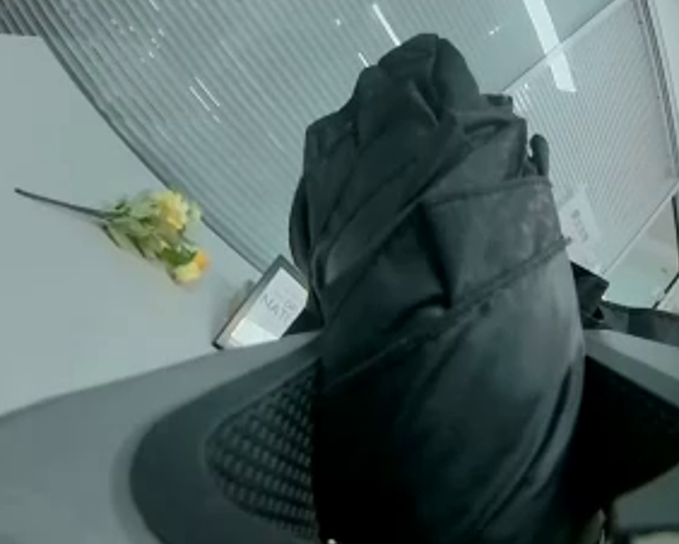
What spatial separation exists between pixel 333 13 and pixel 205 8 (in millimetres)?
286

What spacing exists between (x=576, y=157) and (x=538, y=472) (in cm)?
135.5

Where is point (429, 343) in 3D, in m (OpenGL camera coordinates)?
(0.020, -0.017, -0.085)

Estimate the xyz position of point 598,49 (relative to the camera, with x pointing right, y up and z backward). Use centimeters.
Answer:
(87.7, 74.4, -87.3)

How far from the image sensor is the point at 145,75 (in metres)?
0.71

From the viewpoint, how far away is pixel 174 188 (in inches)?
33.78

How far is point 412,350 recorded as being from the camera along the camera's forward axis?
3.45 inches

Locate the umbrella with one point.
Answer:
[444,364]

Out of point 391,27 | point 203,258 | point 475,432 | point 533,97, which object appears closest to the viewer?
point 475,432

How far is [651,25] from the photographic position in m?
0.85

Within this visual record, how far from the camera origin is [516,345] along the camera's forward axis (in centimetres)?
8.4

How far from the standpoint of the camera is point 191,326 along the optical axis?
23.75 inches

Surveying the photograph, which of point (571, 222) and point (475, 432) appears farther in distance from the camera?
point (571, 222)

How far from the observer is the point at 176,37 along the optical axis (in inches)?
26.86

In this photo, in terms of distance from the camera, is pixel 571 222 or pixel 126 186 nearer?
pixel 126 186

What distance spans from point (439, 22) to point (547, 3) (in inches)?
15.99

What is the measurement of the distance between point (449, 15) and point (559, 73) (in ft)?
1.52

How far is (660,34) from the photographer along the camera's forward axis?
861 mm
